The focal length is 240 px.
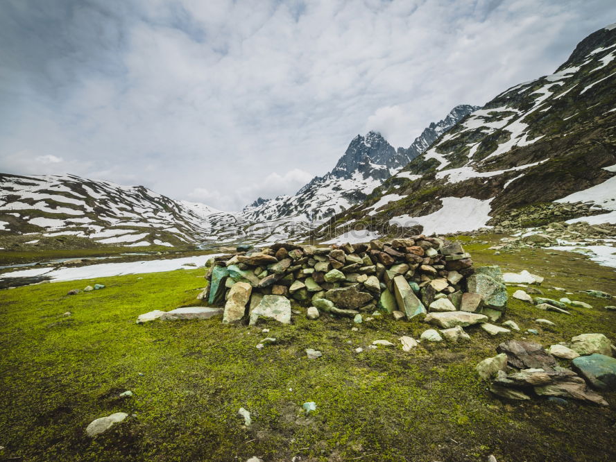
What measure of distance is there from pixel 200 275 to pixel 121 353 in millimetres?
17614

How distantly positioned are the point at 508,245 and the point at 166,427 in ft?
121

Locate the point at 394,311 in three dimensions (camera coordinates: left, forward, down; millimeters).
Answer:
(-3179, 8945, 2989)

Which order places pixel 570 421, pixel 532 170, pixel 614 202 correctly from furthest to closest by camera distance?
pixel 532 170 → pixel 614 202 → pixel 570 421

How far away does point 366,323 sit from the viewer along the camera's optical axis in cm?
836

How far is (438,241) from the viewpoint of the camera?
34.9 ft

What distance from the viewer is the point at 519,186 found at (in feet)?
196

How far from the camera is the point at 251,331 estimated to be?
7.63 m

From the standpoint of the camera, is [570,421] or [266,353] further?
[266,353]

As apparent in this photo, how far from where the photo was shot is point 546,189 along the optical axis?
2092 inches

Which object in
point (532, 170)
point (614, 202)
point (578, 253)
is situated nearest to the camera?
point (578, 253)

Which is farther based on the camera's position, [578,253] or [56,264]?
[56,264]

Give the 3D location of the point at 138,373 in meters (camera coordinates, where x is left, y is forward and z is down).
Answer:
(3.82, 5.27, 3.22)

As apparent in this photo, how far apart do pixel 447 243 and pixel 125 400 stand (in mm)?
11405

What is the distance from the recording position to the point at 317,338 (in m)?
7.26

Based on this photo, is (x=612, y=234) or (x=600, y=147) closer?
(x=612, y=234)

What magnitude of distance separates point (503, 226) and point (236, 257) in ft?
181

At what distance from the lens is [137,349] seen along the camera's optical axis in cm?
637

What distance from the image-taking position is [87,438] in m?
3.57

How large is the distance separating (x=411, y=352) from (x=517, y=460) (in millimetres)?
3006

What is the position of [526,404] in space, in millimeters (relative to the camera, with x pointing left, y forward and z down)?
(-3944, 4440, 3160)

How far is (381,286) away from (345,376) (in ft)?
16.3

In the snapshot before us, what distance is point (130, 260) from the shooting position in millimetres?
65671
